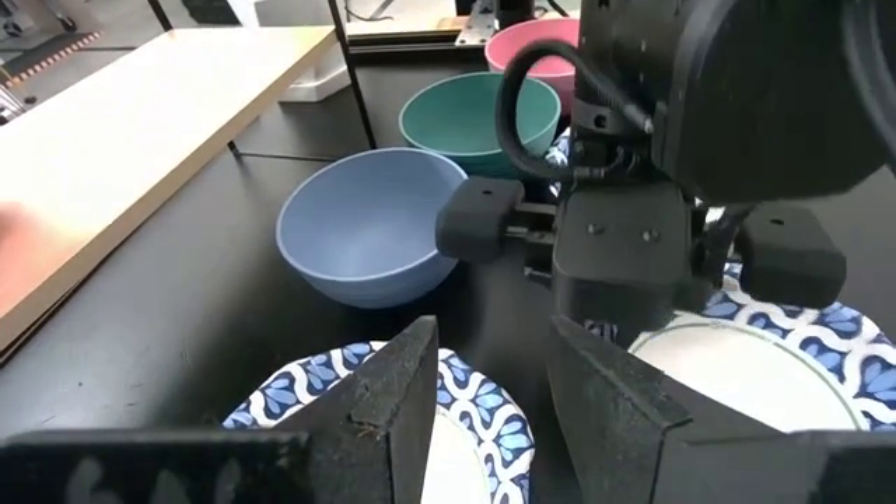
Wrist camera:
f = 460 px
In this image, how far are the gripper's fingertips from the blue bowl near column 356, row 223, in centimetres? 30.4cm
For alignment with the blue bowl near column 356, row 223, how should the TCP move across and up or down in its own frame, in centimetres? left: 9.4cm, then down: 5.1cm
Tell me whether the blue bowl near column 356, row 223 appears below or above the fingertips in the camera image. above
